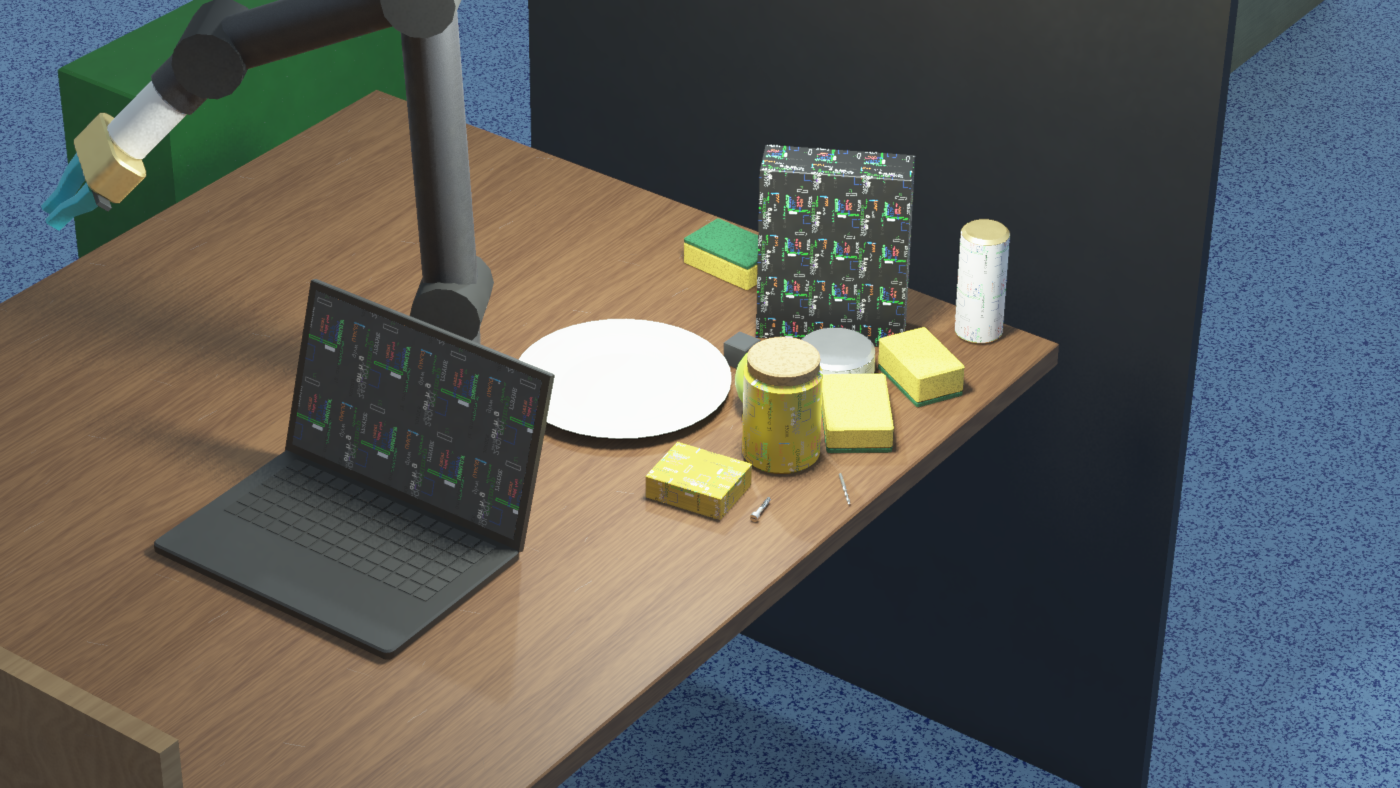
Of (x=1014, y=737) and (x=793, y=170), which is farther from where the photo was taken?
(x=1014, y=737)

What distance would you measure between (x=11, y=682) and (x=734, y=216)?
1870mm

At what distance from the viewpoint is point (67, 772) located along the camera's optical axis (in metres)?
2.467

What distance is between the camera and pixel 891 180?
338.5 cm

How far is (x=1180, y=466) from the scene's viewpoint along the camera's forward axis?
392.0 cm

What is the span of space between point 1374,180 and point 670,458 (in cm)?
274.1

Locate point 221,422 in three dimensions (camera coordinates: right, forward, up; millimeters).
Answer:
(-509, 3363, -30)

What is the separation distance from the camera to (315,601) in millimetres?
3081

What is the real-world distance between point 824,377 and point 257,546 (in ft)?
2.114

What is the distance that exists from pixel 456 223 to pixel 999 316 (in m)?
0.632

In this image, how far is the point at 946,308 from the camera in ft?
11.722

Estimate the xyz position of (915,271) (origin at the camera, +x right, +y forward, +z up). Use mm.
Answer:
(274, 4027, 156)

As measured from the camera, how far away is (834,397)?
335.9 centimetres

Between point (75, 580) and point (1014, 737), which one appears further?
point (1014, 737)

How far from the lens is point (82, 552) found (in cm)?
316.5

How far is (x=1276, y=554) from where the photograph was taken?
471.3cm

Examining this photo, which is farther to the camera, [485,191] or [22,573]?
[485,191]
